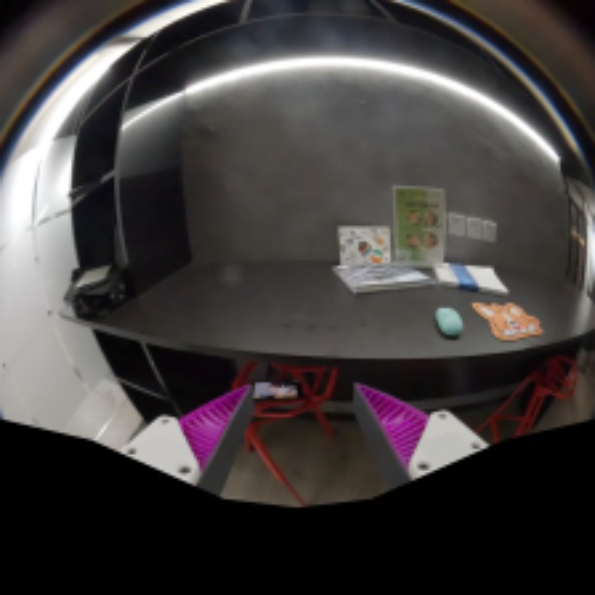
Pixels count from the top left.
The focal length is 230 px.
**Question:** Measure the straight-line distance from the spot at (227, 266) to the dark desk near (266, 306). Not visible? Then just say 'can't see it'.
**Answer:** 45.2cm

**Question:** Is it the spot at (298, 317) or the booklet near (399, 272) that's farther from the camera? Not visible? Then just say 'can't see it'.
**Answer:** The booklet near (399, 272)

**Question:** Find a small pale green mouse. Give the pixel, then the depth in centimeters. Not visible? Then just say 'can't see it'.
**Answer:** (447, 322), 42.2cm

